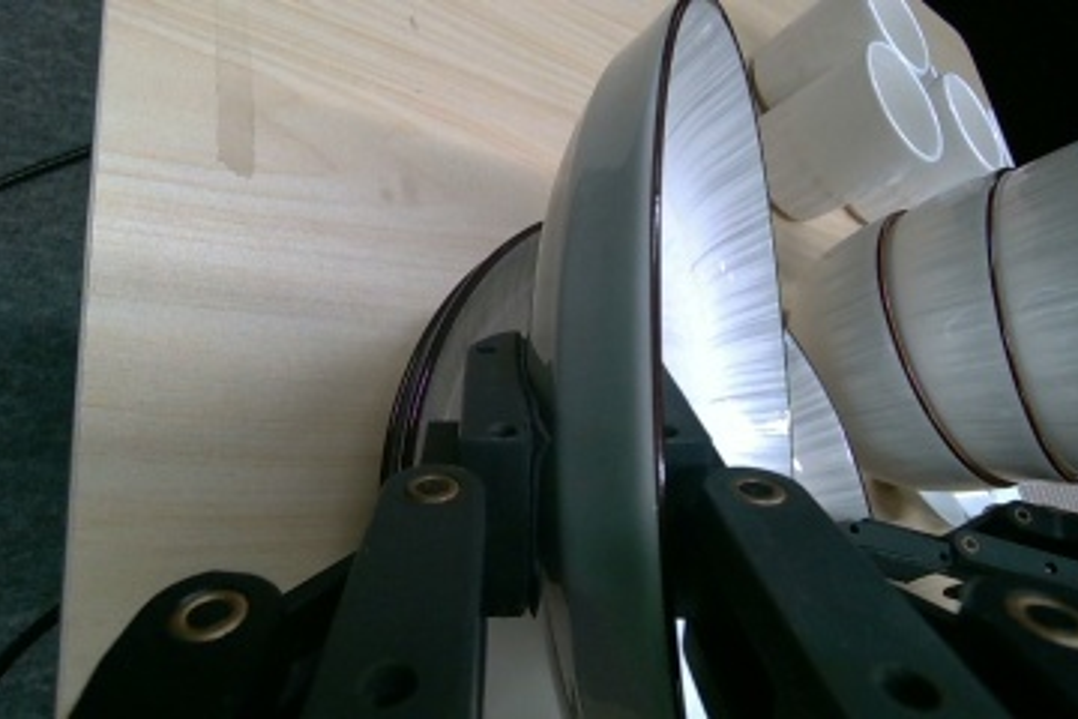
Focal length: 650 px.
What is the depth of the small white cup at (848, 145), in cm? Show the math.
Actual span ≈ 5.8 cm
Edges: (816, 81), (871, 191)
Span in pixels = √((871 − 816)² + (191 − 81)²) = 123 px
Distance = focal length × actual span / span in pixels = 650 × 5.8 / 123 = 30.7 cm
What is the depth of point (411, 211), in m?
0.202
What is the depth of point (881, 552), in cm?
20.3
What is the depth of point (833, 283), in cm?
25.4
